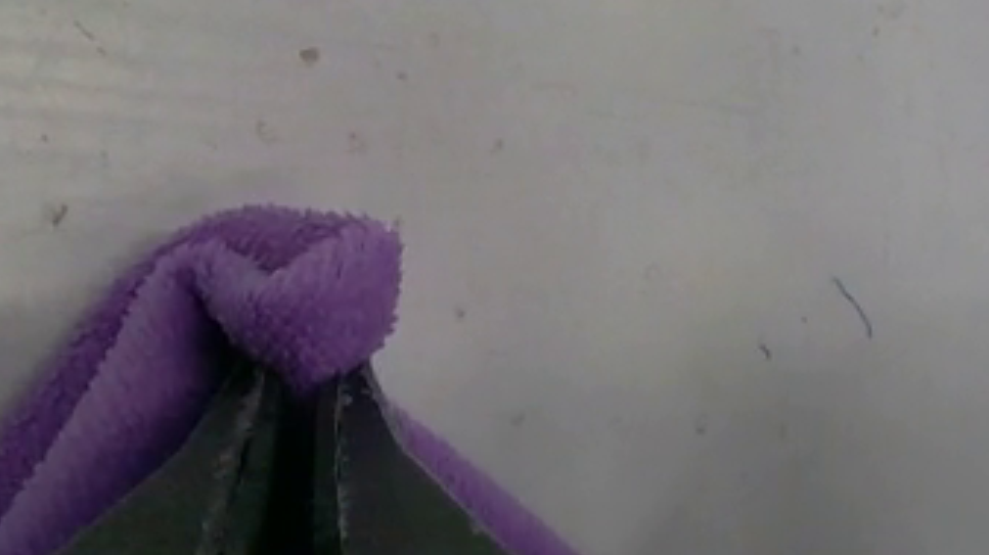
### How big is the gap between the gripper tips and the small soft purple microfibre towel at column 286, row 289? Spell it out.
two centimetres

